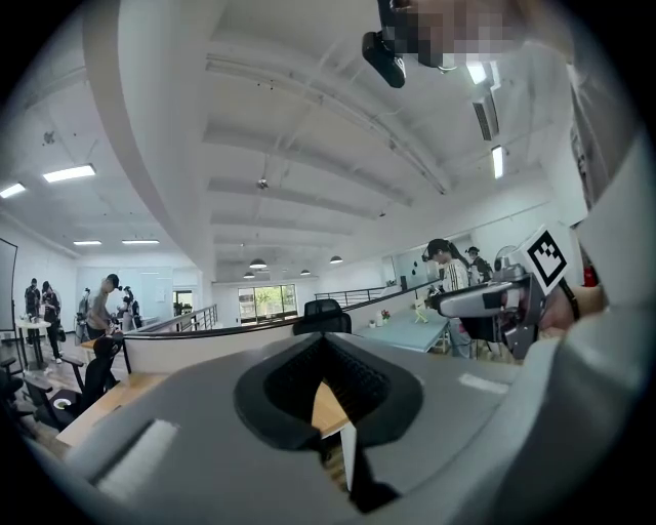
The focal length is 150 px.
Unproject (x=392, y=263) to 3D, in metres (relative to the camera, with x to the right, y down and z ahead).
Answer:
(2.729, 0.124, 6.036)

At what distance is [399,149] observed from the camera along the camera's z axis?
2.333 meters

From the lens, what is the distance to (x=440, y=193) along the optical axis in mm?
4041

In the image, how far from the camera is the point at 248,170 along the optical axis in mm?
2879

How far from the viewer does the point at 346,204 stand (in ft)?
16.543

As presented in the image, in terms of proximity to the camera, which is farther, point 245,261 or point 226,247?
point 245,261

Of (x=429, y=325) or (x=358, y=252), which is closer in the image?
(x=429, y=325)

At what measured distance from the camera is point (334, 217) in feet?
18.713

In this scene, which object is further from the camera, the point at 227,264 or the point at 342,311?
the point at 227,264

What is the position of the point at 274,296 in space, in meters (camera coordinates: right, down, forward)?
(-2.243, 1.617, 6.478)

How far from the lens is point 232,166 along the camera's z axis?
2641mm

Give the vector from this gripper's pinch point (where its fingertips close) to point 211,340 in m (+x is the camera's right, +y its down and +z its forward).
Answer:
(-0.808, 0.517, 0.759)

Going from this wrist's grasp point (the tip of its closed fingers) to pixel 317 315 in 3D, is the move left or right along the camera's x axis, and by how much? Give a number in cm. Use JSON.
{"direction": "left", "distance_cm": 7.9}

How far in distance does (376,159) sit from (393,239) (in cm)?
341.0

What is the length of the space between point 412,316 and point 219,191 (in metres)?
4.433

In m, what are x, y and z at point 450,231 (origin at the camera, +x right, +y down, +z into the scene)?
(4.026, -0.929, 4.143)

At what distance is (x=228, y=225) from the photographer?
175.98 inches

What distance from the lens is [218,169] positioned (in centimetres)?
260.4

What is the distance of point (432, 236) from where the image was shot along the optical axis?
4646 mm

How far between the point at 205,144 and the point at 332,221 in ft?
15.597

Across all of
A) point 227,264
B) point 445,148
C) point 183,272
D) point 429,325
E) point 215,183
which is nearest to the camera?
point 429,325

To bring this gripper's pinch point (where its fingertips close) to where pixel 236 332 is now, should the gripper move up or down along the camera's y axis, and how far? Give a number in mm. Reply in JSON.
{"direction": "down", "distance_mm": 482}

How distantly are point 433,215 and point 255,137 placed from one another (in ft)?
17.751

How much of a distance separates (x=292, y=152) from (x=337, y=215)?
332.7 cm

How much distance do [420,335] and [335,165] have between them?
3.355 metres

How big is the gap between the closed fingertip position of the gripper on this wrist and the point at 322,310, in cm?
126.3

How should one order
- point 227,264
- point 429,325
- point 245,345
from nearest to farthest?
point 245,345 → point 429,325 → point 227,264
